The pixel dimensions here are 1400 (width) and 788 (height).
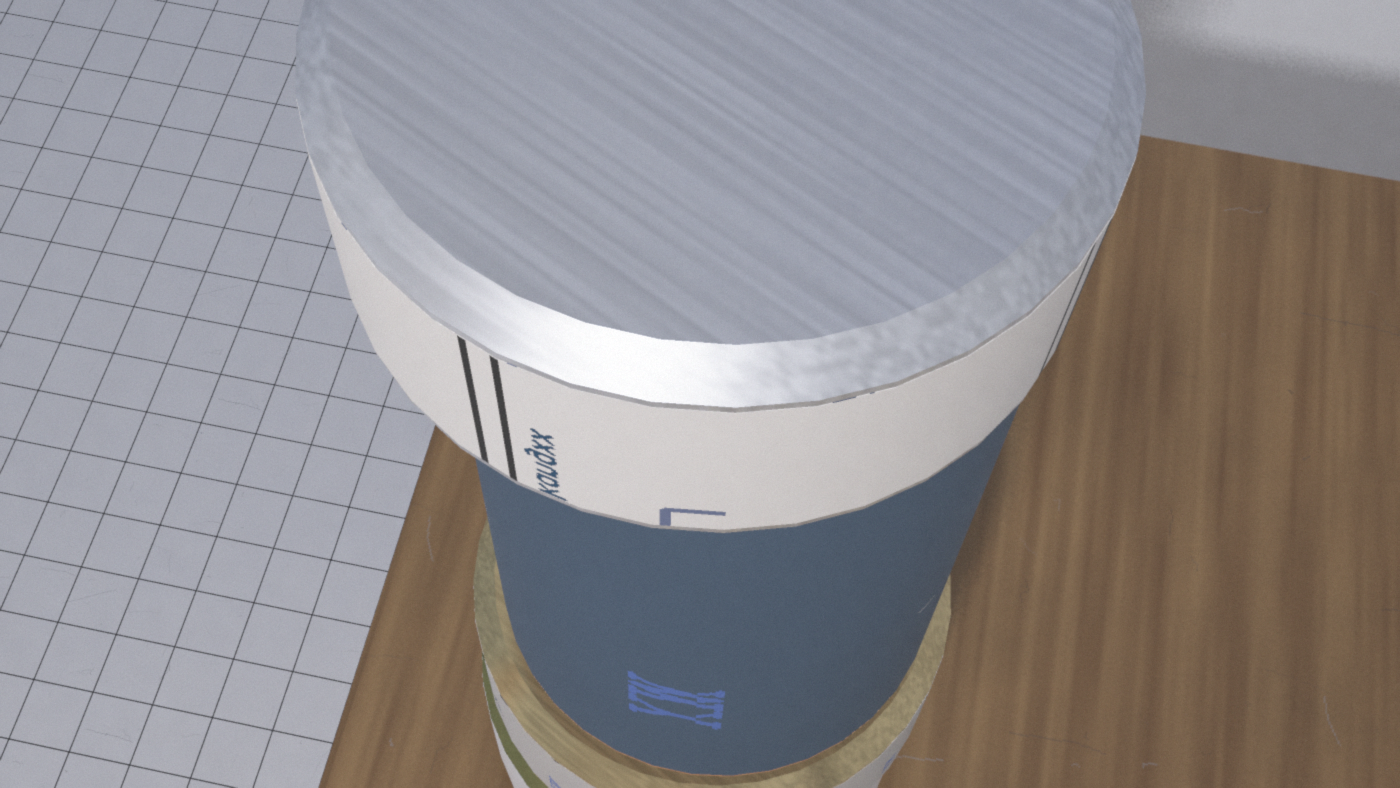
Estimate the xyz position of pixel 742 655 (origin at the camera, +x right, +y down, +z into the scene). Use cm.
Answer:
(0.6, 3.5, 21.8)

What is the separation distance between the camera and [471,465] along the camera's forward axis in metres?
0.376

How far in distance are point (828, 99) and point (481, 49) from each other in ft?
0.111

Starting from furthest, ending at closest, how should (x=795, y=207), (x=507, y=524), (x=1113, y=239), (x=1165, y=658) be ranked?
1. (x=1113, y=239)
2. (x=1165, y=658)
3. (x=507, y=524)
4. (x=795, y=207)

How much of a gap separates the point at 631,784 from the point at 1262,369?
0.664ft

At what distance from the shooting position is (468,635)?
0.357 m

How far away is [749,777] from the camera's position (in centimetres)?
27.2

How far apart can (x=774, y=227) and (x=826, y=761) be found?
0.147m

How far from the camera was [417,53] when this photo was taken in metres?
0.158

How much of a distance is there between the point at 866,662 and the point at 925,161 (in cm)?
10.2

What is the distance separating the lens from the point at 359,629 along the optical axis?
108.7 centimetres

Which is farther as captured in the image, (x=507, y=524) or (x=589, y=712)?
(x=589, y=712)

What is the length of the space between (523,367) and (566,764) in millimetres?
144

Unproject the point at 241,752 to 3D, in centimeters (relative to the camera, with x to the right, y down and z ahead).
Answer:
(-29.1, 22.7, 104.5)

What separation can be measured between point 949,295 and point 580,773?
0.504 ft

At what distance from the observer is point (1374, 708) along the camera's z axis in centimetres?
35.4

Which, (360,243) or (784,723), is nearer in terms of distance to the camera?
(360,243)

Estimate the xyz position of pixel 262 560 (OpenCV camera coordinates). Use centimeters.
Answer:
(-29.4, 11.2, 110.9)

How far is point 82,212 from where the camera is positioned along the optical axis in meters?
1.241

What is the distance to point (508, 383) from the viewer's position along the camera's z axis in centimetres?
15.1

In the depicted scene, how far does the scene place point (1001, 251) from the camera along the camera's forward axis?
0.149m

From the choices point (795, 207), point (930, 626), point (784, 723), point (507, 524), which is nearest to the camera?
point (795, 207)
